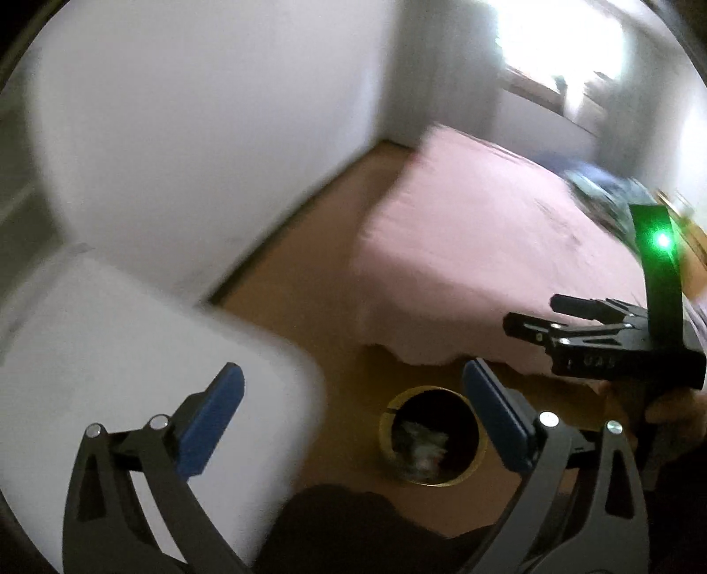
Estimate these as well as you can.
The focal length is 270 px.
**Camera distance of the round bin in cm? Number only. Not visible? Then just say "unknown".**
64.6

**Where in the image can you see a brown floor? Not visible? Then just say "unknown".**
column 309, row 274

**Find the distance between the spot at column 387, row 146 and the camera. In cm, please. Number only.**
249.9

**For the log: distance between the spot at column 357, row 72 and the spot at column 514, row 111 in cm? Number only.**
160.0

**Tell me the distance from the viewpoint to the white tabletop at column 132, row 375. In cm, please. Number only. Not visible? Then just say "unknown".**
13.9

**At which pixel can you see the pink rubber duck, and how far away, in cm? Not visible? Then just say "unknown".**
unknown

